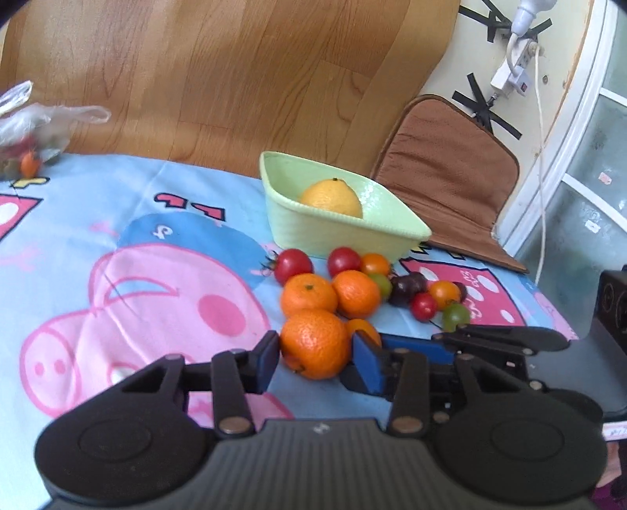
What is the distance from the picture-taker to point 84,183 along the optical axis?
8.96 inches

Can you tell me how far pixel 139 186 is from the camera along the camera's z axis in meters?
0.260

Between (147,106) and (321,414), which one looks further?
(147,106)

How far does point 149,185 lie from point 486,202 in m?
0.640

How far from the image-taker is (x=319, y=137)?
43.2 centimetres

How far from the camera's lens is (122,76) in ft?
0.905

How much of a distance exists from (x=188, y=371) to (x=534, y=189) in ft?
2.556

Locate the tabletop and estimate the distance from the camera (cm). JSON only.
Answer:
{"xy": [98, 204], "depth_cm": 21.0}

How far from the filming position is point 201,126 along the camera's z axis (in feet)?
1.211

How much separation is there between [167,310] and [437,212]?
20.13 inches

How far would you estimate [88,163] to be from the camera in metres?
0.262

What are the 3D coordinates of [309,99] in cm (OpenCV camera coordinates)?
(-1.7, -25.5, 38.3)

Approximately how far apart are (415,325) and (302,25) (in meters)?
0.396

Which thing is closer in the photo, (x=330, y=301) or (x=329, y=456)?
(x=329, y=456)

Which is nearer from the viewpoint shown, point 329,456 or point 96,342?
point 329,456

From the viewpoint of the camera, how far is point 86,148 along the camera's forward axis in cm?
28.4

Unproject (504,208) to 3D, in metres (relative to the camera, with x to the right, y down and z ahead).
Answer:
(0.469, -0.157, 0.630)

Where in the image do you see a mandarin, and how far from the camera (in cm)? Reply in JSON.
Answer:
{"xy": [314, 342], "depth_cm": 13.9}

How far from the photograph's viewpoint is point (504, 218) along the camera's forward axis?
0.641m
